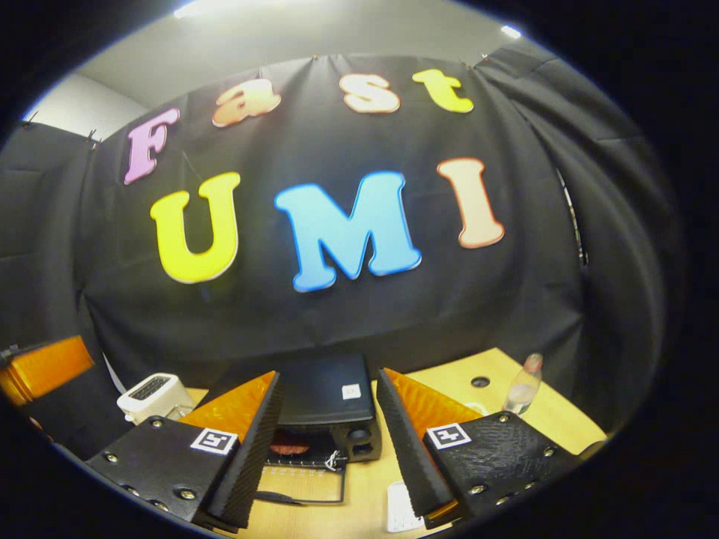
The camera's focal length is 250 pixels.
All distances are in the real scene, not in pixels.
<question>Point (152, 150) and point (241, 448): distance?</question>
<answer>The straight-line distance between point (152, 150) and point (241, 448) is 95.1 cm.</answer>
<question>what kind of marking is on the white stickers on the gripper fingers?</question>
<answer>black-and-white square fiducial tags</answer>
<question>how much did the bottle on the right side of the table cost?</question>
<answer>Can't tell the bottle's price from a photo.</answer>
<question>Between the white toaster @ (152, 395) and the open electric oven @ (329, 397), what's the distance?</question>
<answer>As the crow flies, the white toaster @ (152, 395) to the open electric oven @ (329, 397) is 47.0 cm.</answer>
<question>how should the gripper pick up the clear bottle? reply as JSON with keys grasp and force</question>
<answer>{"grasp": "close the jaws around the sides of the body, keeping it upright", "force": "gentle, so it doesn't get crushed"}</answer>
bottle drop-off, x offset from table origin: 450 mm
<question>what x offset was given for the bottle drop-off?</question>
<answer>450 mm</answer>
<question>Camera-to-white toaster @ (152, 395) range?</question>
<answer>The white toaster @ (152, 395) is at a depth of 34.6 cm.</answer>
